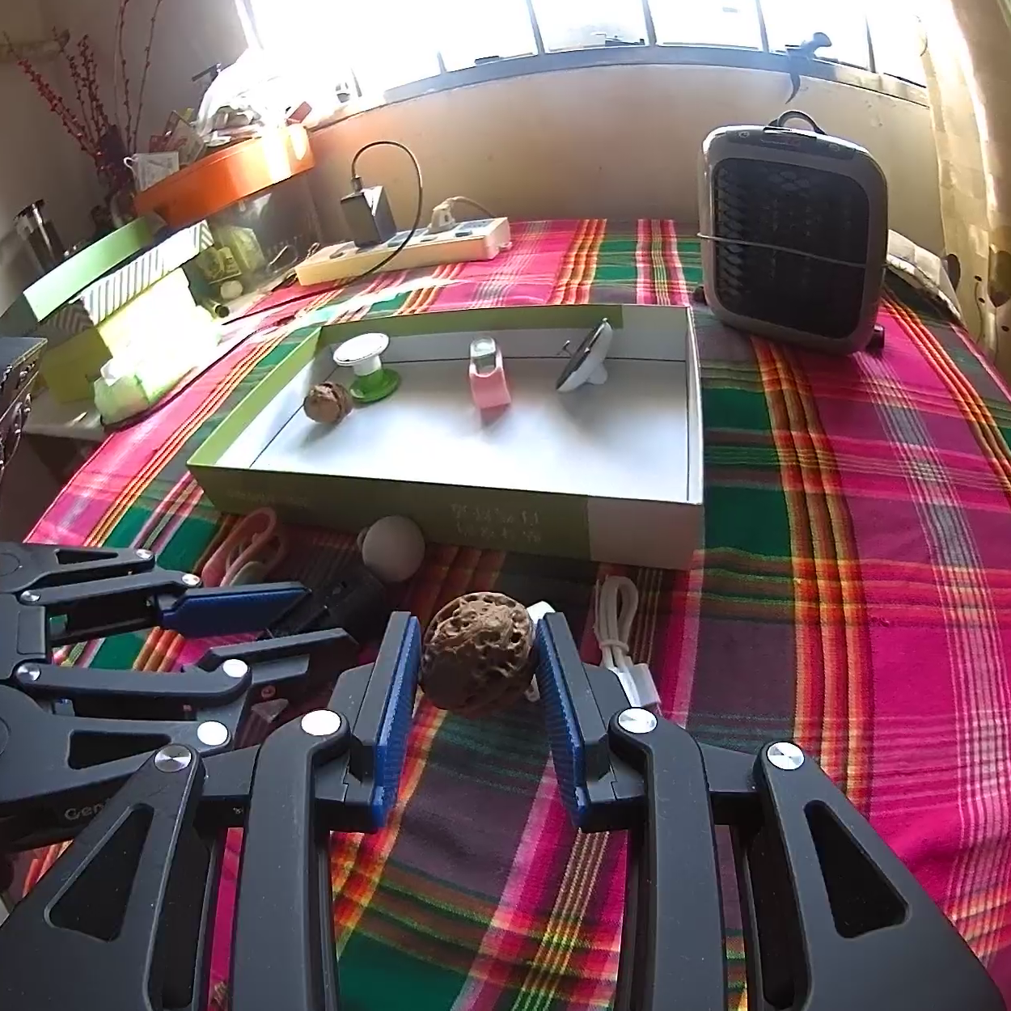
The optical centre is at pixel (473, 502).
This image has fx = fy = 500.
camera frame is x right, y down, z forward. where is the walnut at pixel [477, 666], in cm?
0.1, 3.5, 10.4
Give the power strip's coordinates in the camera frame, in cm, with axes x right, y down, z forward.
1.0, -25.8, 44.1
